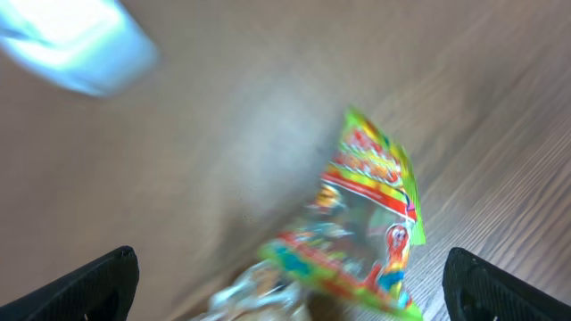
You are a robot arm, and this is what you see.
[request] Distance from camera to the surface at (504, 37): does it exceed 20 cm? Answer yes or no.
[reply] Yes.
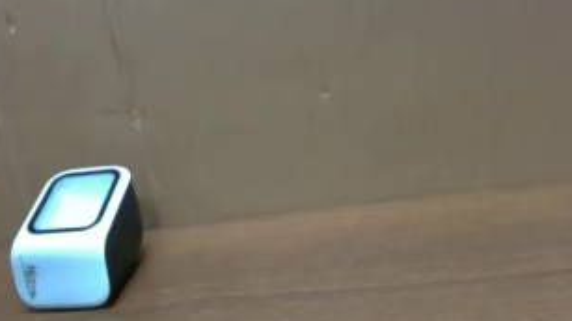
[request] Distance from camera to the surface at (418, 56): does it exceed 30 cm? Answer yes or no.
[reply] Yes.
